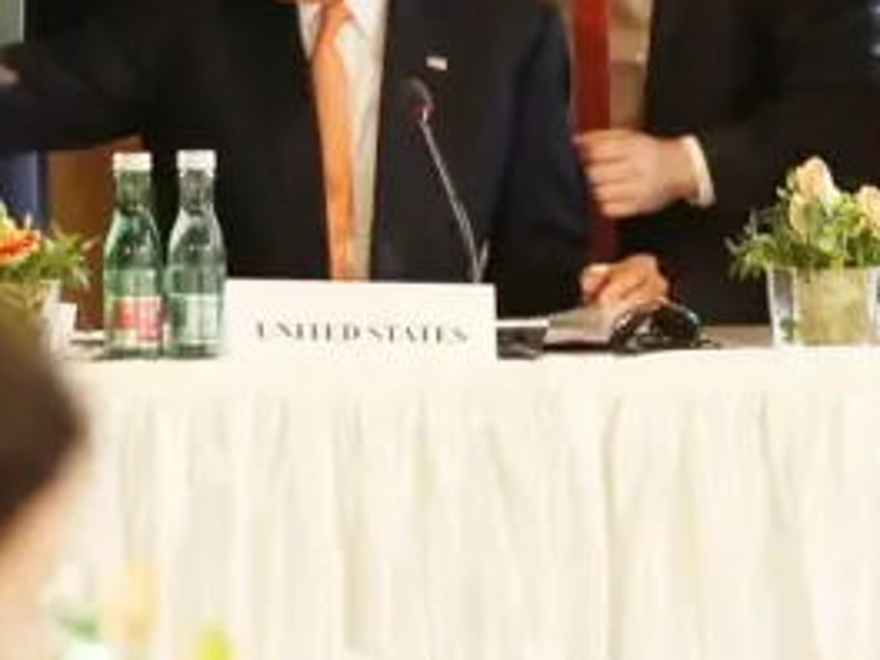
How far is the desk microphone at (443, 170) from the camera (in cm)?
871.1
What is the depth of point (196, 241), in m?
8.062
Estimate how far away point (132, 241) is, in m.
8.031
